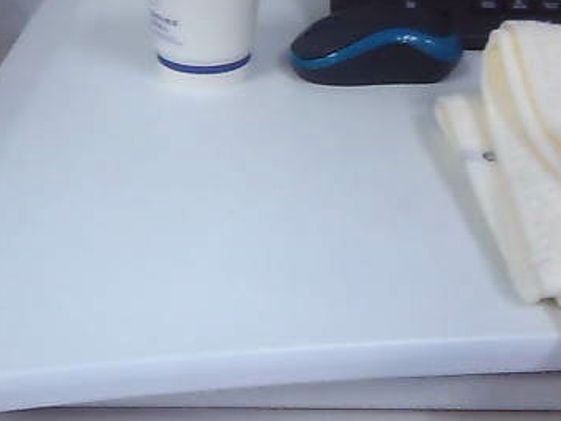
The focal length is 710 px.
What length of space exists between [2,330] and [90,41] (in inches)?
10.68

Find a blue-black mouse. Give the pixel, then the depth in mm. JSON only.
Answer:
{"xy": [377, 49], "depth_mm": 406}

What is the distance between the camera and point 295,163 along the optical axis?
1.110 ft

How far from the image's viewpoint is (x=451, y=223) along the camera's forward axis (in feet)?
0.99

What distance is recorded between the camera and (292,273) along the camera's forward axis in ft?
0.88

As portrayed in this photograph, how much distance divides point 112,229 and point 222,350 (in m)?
0.08

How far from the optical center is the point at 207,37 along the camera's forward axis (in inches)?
15.35

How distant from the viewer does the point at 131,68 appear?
0.43m

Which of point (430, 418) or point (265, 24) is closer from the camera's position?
point (430, 418)

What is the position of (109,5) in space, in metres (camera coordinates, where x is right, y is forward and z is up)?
(-0.124, 0.521, 0.148)

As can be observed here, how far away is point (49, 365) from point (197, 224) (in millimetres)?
92

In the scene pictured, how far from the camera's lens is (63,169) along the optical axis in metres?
0.32

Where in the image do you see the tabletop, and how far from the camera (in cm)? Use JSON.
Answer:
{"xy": [166, 245], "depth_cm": 28.0}

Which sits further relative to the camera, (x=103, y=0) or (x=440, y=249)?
(x=103, y=0)

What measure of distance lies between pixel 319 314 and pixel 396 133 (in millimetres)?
146

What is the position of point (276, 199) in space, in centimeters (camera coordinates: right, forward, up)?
(-0.2, 31.2, 0.5)

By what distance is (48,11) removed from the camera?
505 mm

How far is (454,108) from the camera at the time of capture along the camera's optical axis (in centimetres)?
34.7

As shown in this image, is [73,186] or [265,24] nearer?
[73,186]
